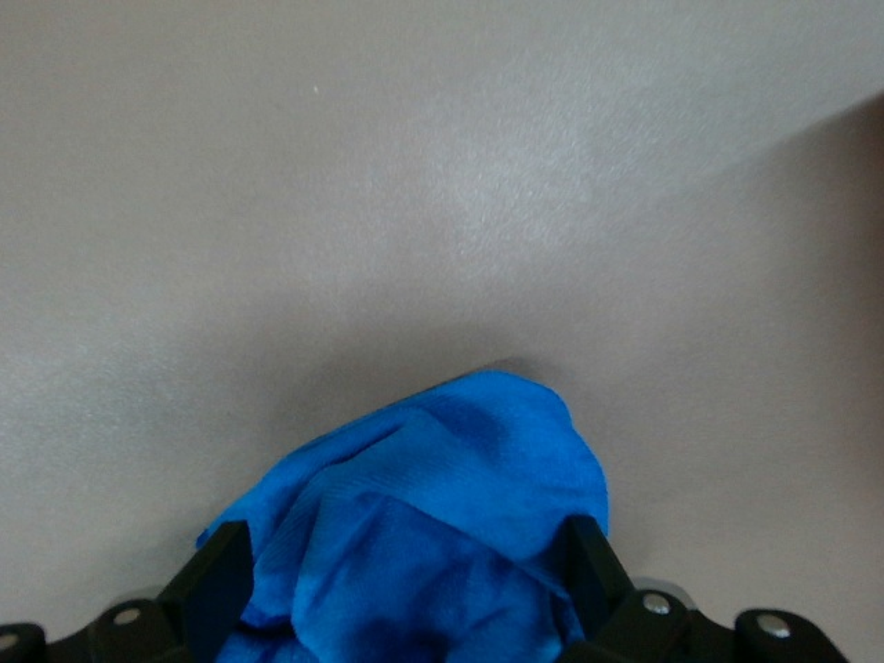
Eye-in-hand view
Say whether the wad at [430, 531] is less than 1 cm from the pincer tips. (Y/N)
N
